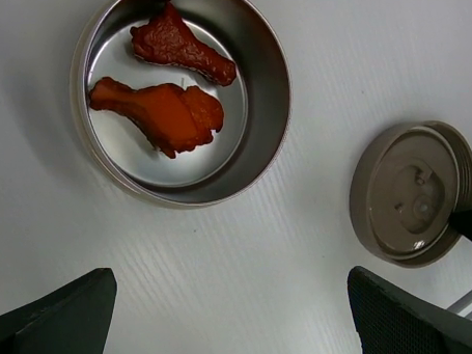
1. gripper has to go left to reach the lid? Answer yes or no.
No.
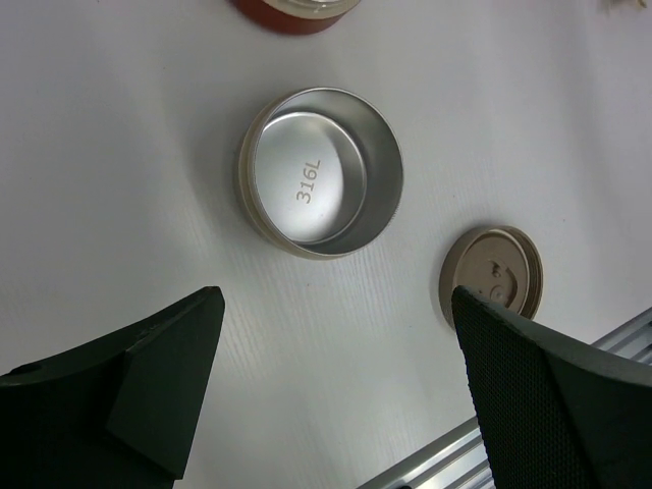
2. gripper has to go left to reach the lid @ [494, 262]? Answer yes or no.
No.
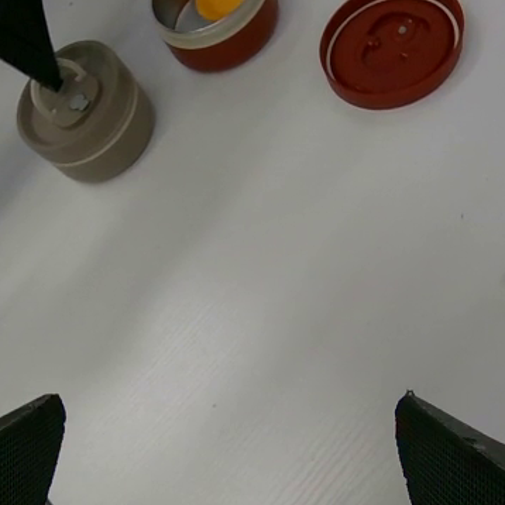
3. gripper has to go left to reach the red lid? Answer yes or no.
No.
